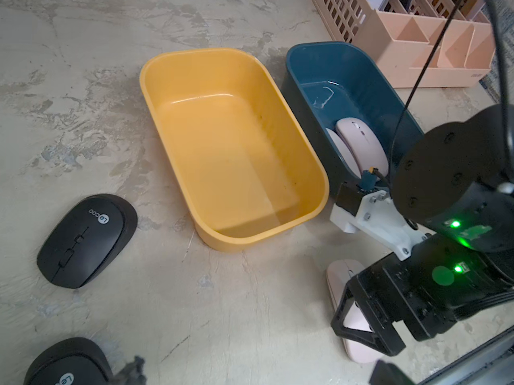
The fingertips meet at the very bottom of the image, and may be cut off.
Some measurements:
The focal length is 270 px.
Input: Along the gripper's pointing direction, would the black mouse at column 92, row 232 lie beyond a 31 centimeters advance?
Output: no
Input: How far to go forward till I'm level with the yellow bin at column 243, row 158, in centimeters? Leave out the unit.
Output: 30.1
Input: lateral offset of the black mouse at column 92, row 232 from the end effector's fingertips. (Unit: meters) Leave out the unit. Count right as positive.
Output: -0.164
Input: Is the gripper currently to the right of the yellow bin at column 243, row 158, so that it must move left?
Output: yes
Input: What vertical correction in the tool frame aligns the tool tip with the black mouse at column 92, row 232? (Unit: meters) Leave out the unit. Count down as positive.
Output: 0.036
